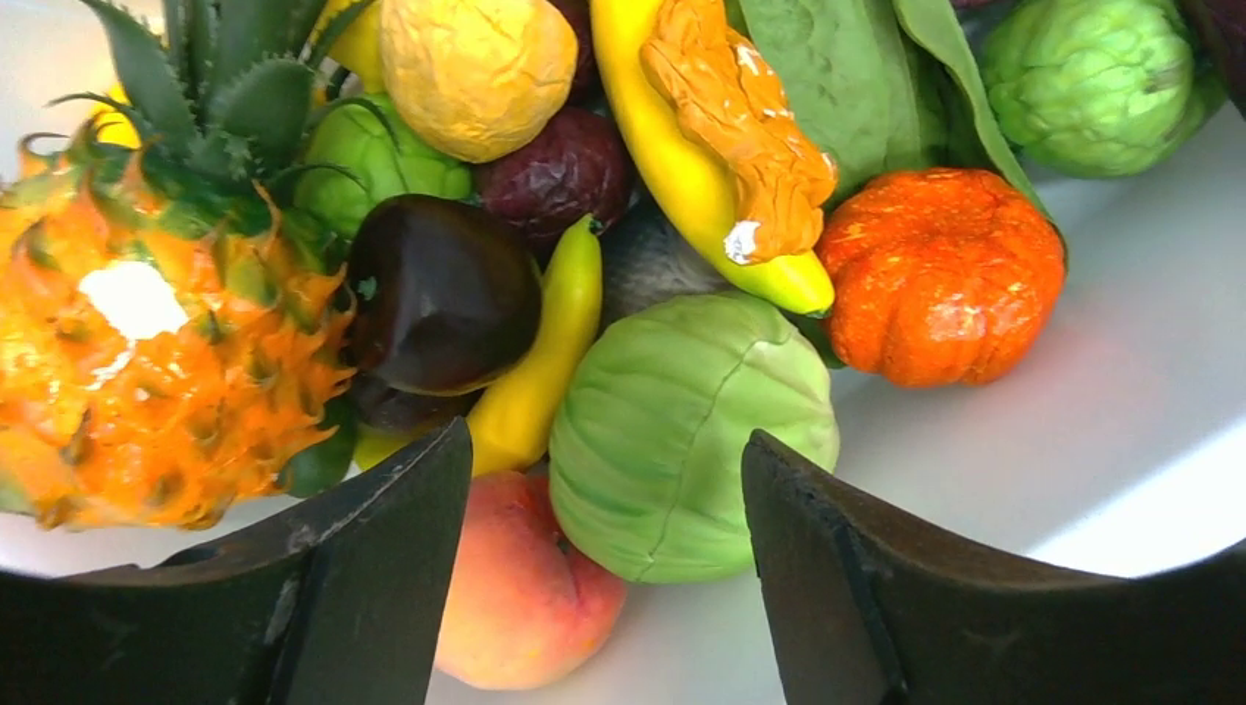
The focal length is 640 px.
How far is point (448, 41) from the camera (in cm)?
17.0
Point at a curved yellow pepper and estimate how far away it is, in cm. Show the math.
Pixel: (512, 411)
Endpoints: (485, 473), (600, 254)
Apparent size = √((600 - 485)² + (473 - 254)²) = 247 px
Actual size ≈ 8.9 cm
Distance = focal length · actual size / apparent size = 640 · 8.9 / 247 = 23.1 cm
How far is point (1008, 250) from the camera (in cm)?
18.2
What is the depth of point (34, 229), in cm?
14.3
